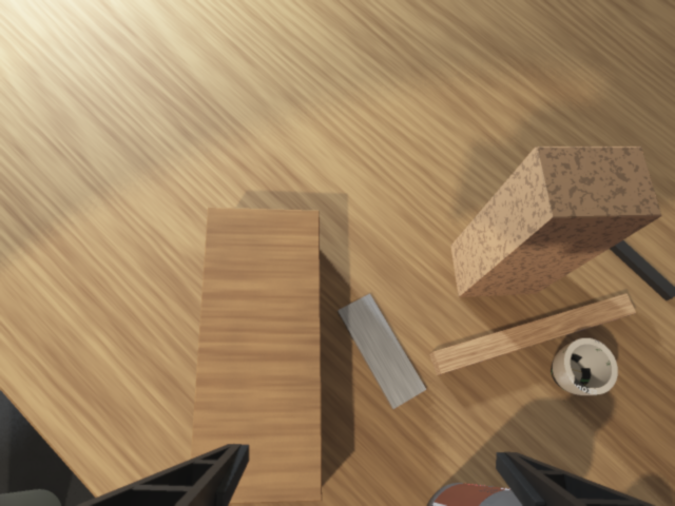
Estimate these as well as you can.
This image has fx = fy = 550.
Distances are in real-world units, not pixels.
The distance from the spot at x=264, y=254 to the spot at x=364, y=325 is 11.4 cm.
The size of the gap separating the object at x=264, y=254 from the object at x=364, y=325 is 2.1 cm.
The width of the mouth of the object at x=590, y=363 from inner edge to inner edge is 3.6 cm.
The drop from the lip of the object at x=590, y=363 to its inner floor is 3.6 cm.
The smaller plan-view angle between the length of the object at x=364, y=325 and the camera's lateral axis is 61 deg.
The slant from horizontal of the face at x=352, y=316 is 0 deg.
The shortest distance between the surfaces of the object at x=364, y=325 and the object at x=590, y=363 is 11.1 cm.
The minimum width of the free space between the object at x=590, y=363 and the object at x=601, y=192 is 5.2 cm.
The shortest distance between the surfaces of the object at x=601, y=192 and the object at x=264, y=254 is 13.0 cm.
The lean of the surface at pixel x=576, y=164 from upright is 90 deg.
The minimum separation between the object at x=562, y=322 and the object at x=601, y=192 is 2.4 cm.
